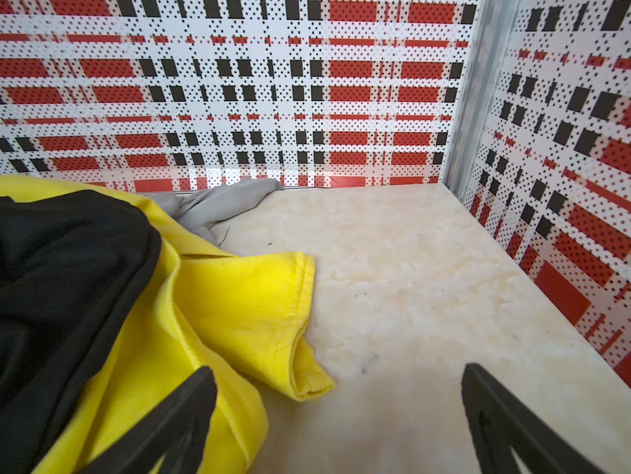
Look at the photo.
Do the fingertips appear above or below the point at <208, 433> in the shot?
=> above
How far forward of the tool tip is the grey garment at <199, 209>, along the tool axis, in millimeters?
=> 276 millimetres
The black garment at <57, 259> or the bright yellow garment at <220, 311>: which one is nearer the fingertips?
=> the bright yellow garment
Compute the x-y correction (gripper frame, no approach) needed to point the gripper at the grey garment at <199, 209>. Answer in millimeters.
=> left by 190 millimetres, then down by 51 millimetres
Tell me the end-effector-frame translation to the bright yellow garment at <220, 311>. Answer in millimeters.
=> left by 100 millimetres, then down by 71 millimetres, then forward by 112 millimetres
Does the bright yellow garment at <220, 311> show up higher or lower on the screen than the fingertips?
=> higher
